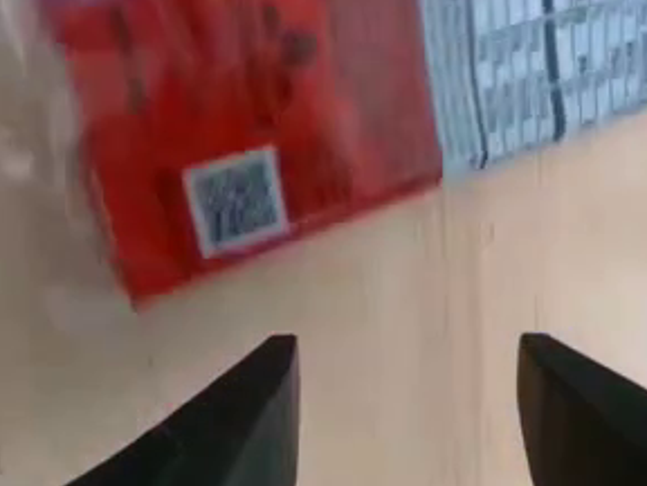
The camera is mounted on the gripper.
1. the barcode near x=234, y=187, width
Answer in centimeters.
1.3 centimeters
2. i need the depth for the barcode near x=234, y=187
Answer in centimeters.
10.2 centimeters
